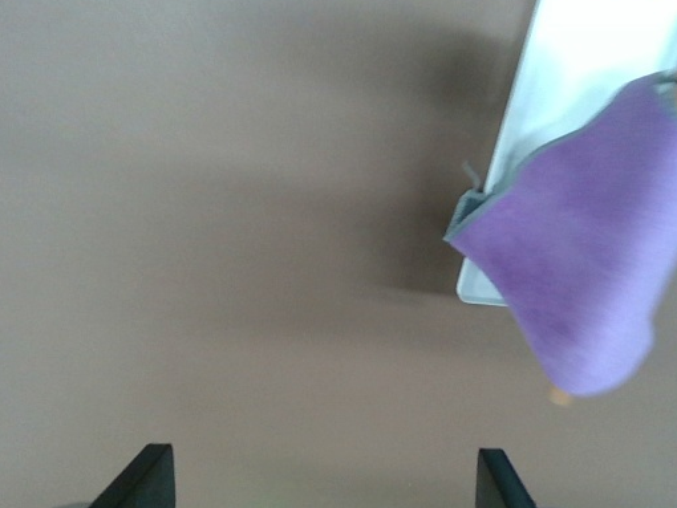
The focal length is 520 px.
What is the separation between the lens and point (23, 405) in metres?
0.452

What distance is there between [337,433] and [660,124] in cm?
37.6

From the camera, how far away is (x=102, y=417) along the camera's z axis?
464mm

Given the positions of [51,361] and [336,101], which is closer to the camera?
[336,101]

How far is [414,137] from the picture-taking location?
0.368 meters

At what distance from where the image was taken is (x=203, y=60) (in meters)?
0.338

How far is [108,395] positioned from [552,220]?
39.1 centimetres

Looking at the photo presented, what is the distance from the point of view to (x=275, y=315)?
42.6cm

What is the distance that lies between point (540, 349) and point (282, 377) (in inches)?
9.10

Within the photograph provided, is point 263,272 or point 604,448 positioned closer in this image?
point 263,272

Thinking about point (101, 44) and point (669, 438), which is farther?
point (669, 438)

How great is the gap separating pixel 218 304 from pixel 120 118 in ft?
0.507

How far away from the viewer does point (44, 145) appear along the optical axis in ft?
1.168

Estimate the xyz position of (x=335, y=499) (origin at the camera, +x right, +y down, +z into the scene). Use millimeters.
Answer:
(-4, 261, 533)

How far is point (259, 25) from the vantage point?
33.1 centimetres

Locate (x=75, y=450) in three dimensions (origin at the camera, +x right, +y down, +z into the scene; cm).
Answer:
(-24.7, 18.4, 47.9)

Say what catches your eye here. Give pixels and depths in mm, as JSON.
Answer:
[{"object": "purple towel", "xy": [601, 264], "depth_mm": 275}]

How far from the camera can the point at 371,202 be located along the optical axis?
1.272 feet
